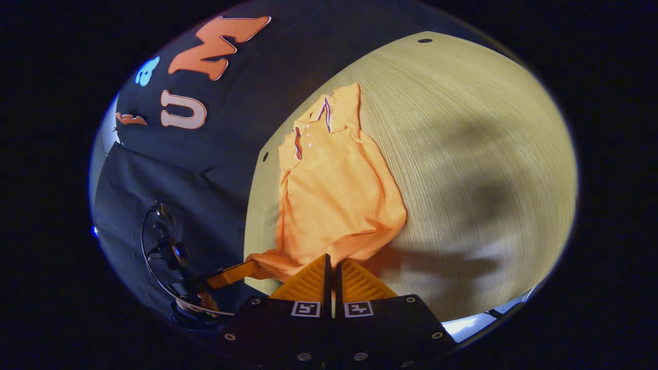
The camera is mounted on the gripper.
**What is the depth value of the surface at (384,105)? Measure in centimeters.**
25.4 cm

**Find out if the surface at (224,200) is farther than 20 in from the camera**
yep

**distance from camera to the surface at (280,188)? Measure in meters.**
0.418 m

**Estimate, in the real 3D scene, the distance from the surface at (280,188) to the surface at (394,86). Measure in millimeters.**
381 mm

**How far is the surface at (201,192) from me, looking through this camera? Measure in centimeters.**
79.5 cm

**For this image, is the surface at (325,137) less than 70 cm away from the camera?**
yep

